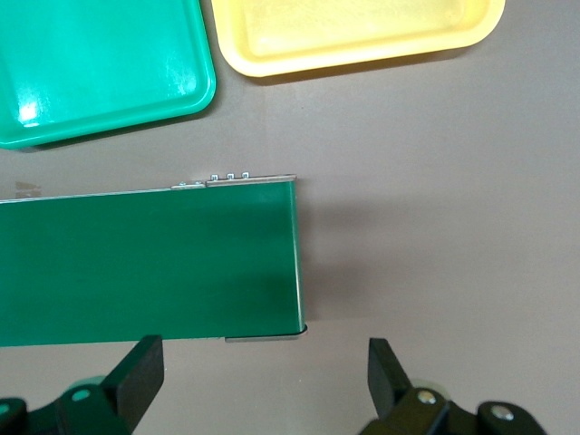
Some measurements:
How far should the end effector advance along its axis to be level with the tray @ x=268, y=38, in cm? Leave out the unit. 21.6
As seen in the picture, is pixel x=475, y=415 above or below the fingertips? below
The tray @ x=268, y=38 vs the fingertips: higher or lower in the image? higher
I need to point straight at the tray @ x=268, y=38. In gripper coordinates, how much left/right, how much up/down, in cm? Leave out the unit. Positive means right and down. (-1.1, -21.9)
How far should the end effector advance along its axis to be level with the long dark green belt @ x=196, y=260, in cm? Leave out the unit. 17.1
